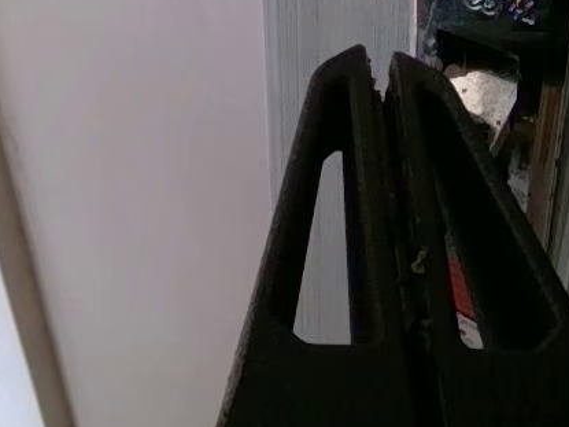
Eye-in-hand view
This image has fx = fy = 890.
Which sits closer to the camera, the surface at (x=43, y=312) or the surface at (x=14, y=116), in this frame?
the surface at (x=14, y=116)
how much deeper in the frame is the surface at (x=129, y=411) than the surface at (x=221, y=268)
by 329 millimeters
What is the Euclidean distance between the surface at (x=221, y=268) and the surface at (x=6, y=335)?
About 535 millimeters, straight-line.
depth from camera for the surface at (x=159, y=268)
About 757 millimeters.
Checking: how far is the surface at (x=6, y=335) from my camera right now?
About 1110 millimeters.
dist the surface at (x=14, y=116) to the surface at (x=159, y=268)?
Best guess: 218 millimeters.
Say the depth of the surface at (x=33, y=131).
820 millimeters.
